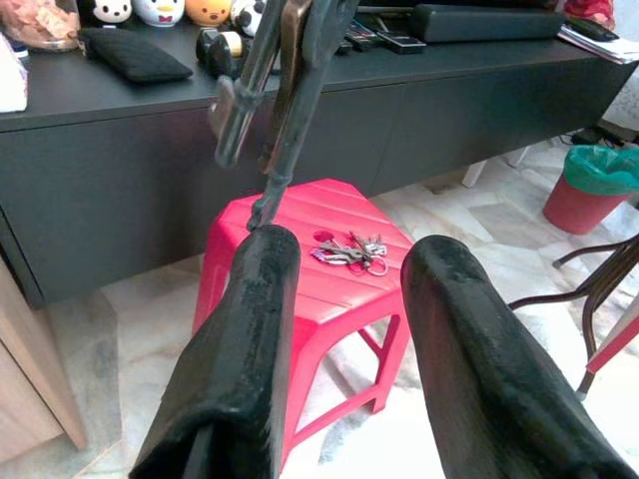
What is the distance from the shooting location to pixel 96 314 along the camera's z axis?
95.3cm

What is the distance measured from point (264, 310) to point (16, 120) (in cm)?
57.9

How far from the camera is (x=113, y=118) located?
0.563 metres

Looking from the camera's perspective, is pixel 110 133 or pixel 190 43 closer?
pixel 110 133

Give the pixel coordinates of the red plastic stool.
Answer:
(300,299)

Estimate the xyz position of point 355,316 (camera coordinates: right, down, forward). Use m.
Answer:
(0.044, 0.105, 0.542)

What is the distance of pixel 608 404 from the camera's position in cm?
100.6

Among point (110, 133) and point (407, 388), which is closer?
point (110, 133)

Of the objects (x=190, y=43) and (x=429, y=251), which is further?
(x=190, y=43)

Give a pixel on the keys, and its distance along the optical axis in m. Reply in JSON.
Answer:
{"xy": [349, 251], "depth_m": 0.598}

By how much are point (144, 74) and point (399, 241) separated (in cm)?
46.3

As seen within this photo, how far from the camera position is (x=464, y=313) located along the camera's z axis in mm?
69

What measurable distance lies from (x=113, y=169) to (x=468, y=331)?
0.649 meters

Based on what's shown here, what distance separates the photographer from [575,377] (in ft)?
3.485

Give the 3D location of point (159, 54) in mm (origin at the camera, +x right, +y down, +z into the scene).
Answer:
(-264, -296, 658)

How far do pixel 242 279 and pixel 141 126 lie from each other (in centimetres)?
60.0

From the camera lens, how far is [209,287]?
2.358ft

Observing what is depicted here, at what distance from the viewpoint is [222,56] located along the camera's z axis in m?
0.669

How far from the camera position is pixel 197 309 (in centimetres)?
80.8
